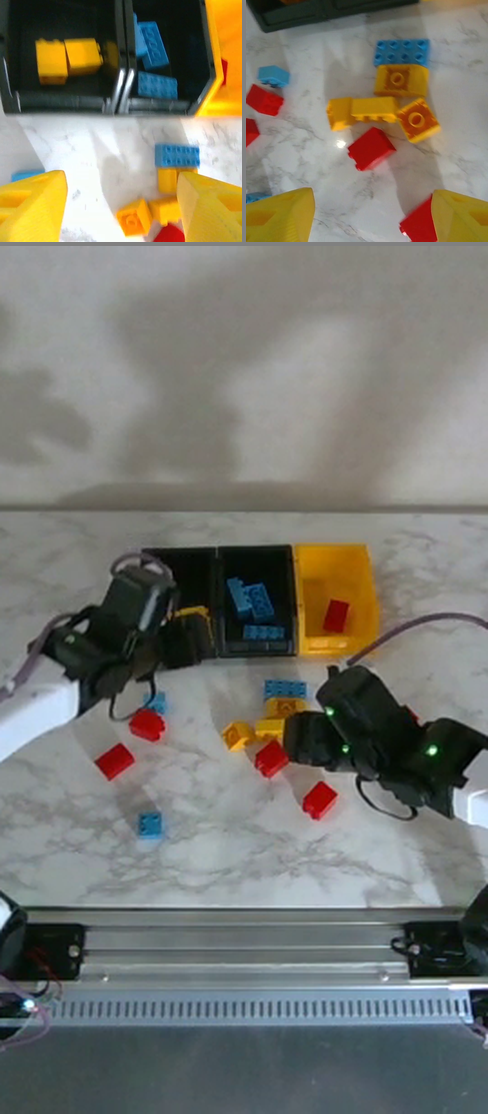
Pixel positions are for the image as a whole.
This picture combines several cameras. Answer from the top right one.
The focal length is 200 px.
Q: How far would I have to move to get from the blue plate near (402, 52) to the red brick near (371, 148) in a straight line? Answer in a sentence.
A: They're about 4.5 inches apart.
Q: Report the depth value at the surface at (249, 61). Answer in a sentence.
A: The surface at (249, 61) sits about 14.1 inches away.
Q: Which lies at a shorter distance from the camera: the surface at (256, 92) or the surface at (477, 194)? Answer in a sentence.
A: That's the surface at (477, 194).
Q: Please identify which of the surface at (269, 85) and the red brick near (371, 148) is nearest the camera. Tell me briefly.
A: Going with the red brick near (371, 148).
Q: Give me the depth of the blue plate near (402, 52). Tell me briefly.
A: Somewhere near 8.8 inches.
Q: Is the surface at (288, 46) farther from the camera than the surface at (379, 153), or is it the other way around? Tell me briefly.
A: The surface at (288, 46).
